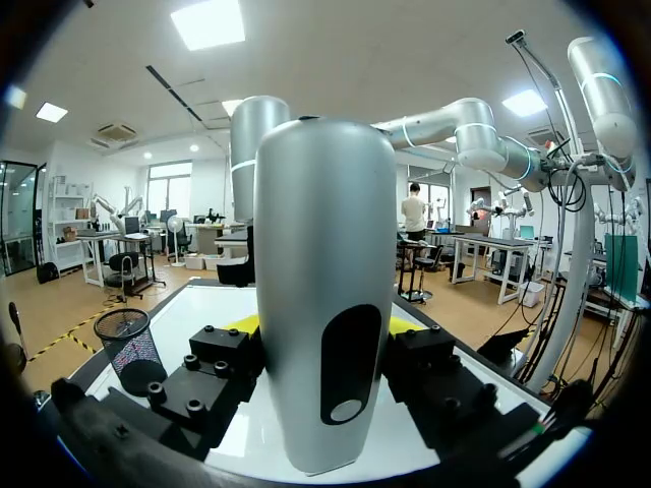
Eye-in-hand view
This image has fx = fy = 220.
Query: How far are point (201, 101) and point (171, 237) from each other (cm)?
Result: Roughly 287 cm.
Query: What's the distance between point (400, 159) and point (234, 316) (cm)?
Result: Roughly 510 cm.
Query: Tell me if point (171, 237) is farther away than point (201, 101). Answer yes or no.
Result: Yes.
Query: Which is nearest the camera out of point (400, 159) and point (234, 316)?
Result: Point (234, 316).
